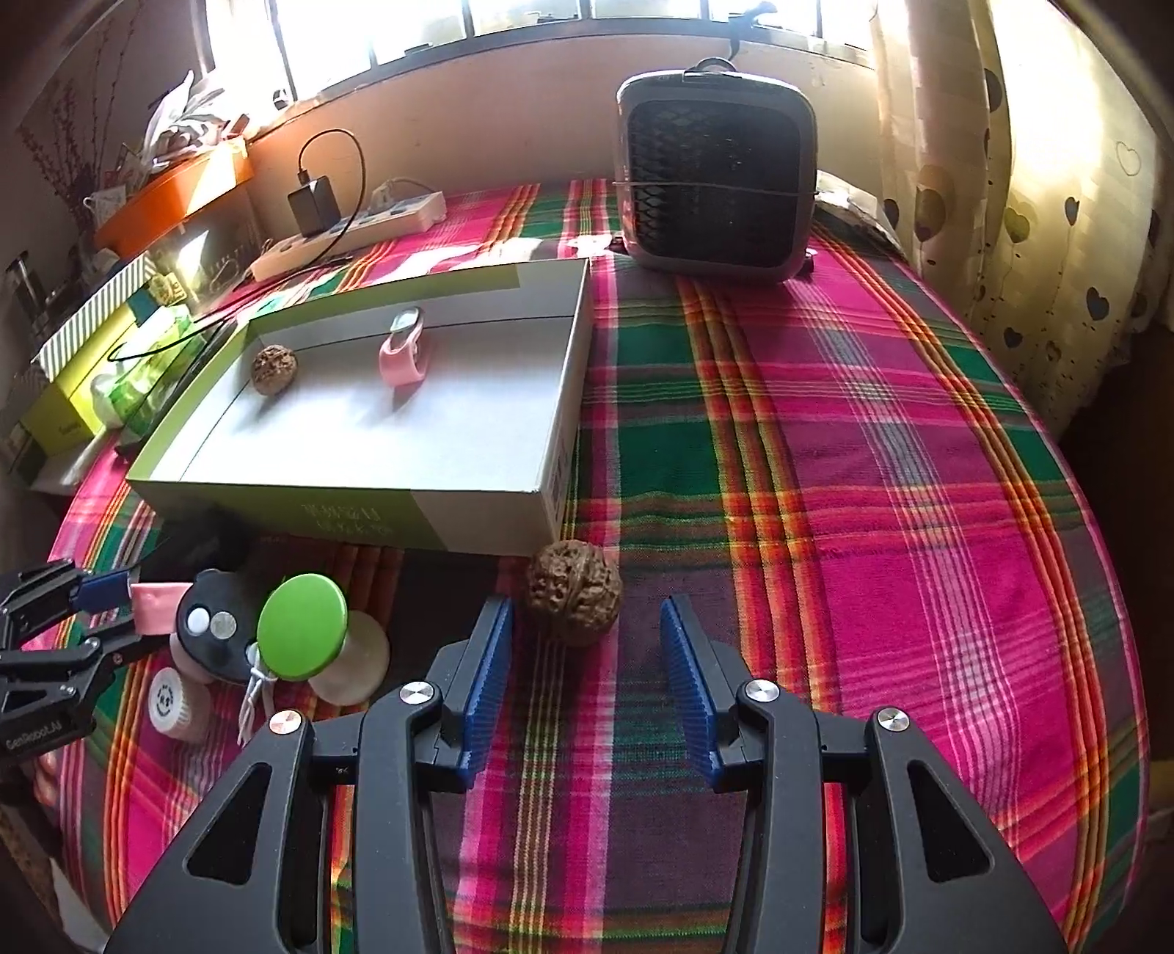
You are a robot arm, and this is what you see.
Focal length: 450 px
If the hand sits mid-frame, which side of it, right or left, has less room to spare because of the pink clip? left
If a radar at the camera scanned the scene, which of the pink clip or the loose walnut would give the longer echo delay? the pink clip
